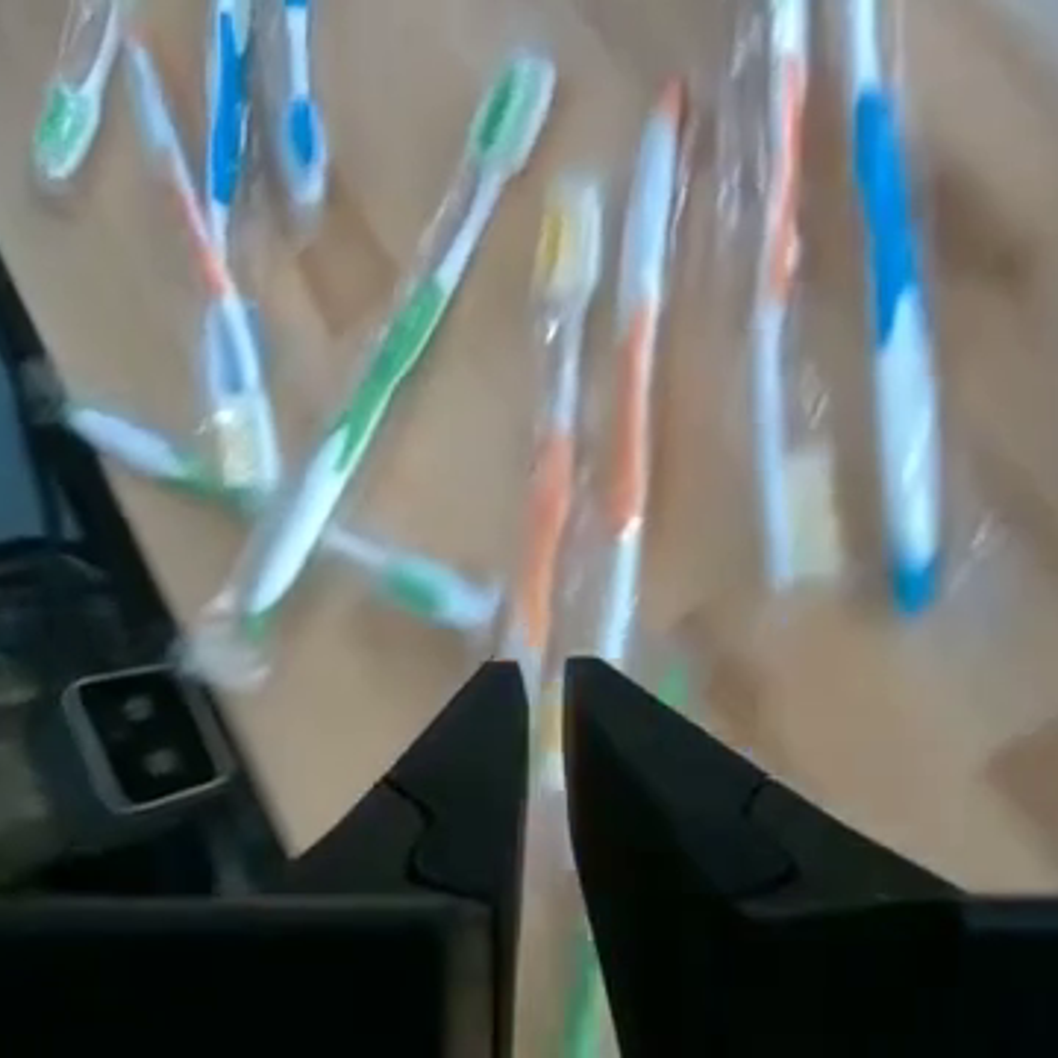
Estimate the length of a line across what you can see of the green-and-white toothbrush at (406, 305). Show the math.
Physical size: about 20.9 cm
Edge pixels: (213, 680), (536, 53)
Apparent size = sqrt((536 - 213)^2 + (680 - 53)^2) = 705 px
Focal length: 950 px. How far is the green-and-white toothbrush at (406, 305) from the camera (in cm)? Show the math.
Depth = focal length * physical size / apparent size = 950 * 20.9 / 705 = 28.2 cm
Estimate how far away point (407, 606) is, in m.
0.278
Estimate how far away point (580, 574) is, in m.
0.253
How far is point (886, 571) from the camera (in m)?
0.219
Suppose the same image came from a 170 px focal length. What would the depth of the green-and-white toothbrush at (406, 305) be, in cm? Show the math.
Depth = focal length * physical size / apparent size = 170 * 20.9 / 705 = 5.0 cm
